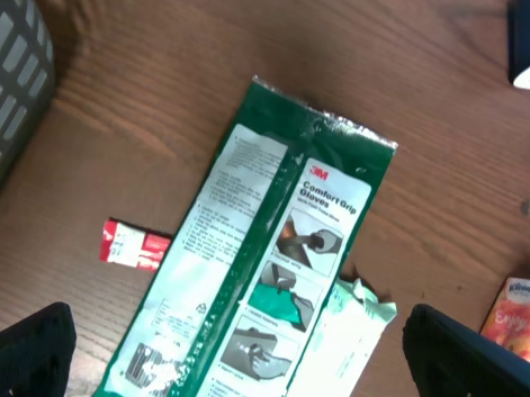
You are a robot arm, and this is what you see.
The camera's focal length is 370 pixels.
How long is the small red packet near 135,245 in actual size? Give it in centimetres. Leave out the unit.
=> 5.2
